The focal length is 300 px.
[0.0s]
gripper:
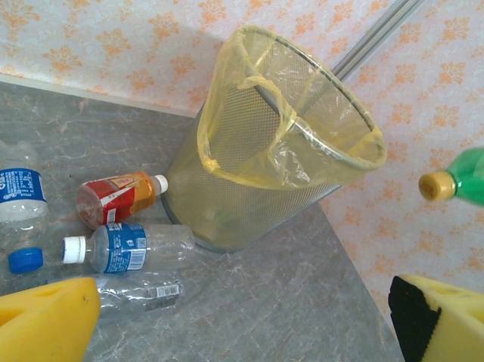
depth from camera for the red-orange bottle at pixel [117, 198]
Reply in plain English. It's roughly 39.0 centimeters from the lens.
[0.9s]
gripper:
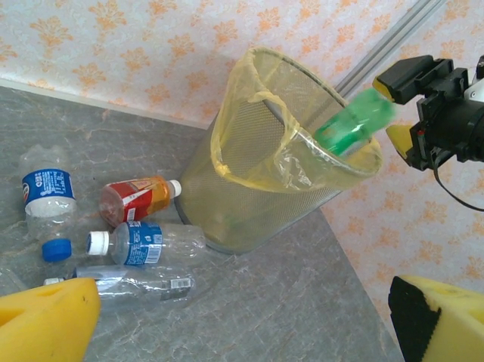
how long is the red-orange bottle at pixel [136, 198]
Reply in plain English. close to 13.4 centimeters
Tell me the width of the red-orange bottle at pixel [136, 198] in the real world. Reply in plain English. It measures about 6.0 centimeters.
